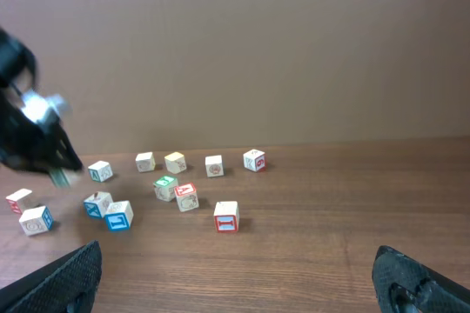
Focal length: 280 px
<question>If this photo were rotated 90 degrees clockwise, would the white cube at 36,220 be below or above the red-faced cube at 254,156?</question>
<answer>Above</answer>
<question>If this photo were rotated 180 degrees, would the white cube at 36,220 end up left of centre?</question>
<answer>No</answer>
